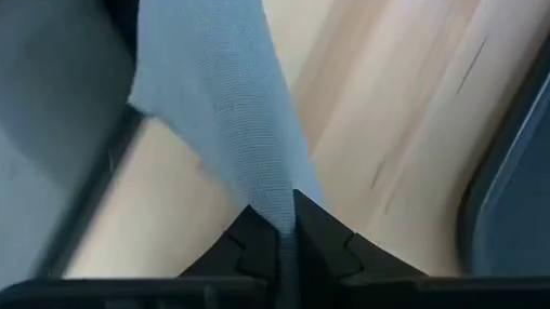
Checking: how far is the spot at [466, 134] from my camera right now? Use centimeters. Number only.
20.7
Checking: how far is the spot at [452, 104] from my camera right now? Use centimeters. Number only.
21.0
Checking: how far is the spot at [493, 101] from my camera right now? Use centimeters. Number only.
20.6
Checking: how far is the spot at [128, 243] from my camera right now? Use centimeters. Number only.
24.3
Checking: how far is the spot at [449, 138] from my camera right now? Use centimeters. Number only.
20.8
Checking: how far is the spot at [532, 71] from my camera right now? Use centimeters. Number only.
19.5
